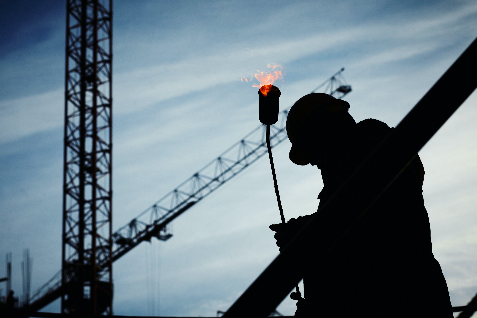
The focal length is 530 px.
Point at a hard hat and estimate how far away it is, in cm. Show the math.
Position in the image: (304, 114)
Edge pixels: (288, 157), (326, 94)
Size in pixels = √((326 − 288)² + (157 − 94)²) = 74 px
True size ≈ 28.8 cm
Depth = focal length × true size ÷ size in pixels = 530 × 28.8 ÷ 74 = 206.3 cm
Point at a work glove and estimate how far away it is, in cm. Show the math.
Position in the image: (288, 230)
Edge pixels: (275, 239), (310, 215)
Size in pixels = √((310 − 275)² + (239 − 215)²) = 42 px
True size ≈ 14.1 cm
Depth = focal length × true size ÷ size in pixels = 530 × 14.1 ÷ 42 = 177.9 cm
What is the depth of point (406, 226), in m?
1.606
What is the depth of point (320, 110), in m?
2.013
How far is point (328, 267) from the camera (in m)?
1.715
